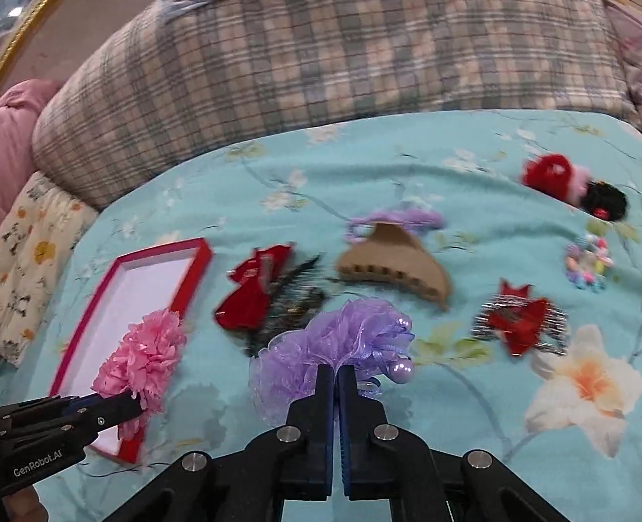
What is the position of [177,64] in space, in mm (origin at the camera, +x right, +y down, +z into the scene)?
(-242, -341, 398)

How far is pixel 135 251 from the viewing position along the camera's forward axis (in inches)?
17.49

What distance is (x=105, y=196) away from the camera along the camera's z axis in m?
0.588

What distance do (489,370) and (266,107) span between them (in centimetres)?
48.0

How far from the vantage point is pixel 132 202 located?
0.533m

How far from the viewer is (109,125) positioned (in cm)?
46.3

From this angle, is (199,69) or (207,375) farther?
(199,69)

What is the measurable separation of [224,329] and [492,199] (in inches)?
12.08

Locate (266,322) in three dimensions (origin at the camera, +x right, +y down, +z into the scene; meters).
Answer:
(-0.053, 0.058, 0.284)

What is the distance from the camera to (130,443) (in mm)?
201

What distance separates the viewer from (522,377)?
0.510 feet

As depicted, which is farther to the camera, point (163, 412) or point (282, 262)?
point (282, 262)

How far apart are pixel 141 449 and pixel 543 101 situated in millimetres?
750

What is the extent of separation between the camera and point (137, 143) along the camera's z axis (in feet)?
1.638

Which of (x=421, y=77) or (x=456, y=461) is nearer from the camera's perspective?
(x=456, y=461)

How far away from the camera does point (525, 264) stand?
0.213 m

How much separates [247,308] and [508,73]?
541mm

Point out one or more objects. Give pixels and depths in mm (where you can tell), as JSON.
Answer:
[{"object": "purple scrunchie", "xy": [395, 216]}, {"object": "red bow clip", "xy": [254, 291], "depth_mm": 288}, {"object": "plaid quilt", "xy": [325, 43], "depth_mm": 402}, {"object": "tray", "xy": [199, 263], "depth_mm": 350}, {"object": "silver comb", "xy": [521, 323], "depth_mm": 166}]
